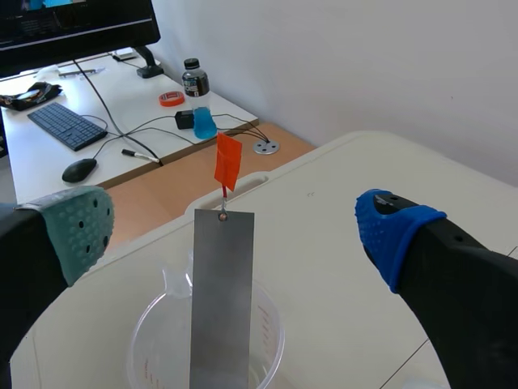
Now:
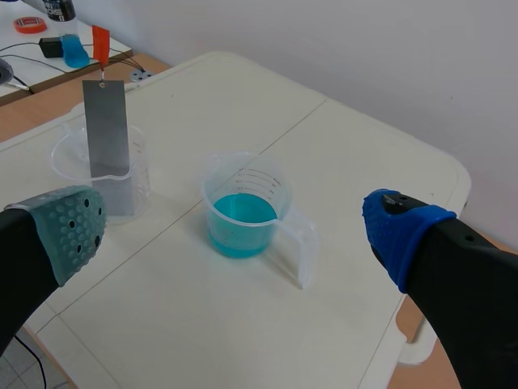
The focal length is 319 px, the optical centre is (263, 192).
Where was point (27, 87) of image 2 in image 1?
[157, 159]
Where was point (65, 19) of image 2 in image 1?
[200, 94]
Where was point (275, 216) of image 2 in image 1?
out of view
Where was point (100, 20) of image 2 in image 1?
[232, 90]
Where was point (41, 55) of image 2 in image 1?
[175, 127]
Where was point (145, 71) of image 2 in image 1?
[270, 142]
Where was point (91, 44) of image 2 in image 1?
[220, 115]
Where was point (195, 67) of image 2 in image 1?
[337, 152]
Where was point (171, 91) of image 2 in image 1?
[308, 186]
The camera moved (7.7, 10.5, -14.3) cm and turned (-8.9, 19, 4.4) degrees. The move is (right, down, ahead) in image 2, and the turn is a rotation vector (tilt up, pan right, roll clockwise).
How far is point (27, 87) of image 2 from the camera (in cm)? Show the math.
Match in image 1: (157, 159)
Lens distortion: too large to triangulate
Depth ≈ 85.7 cm
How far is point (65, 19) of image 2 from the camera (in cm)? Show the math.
Match in image 1: (200, 94)
Lens distortion: small
Without the rotation = (200, 94) rotated by (8.9, -19, -4.4) degrees = (56, 28)
Disparity in x = 56 - 65 = -9 px, too small to triangulate
Depth ≈ 85.1 cm
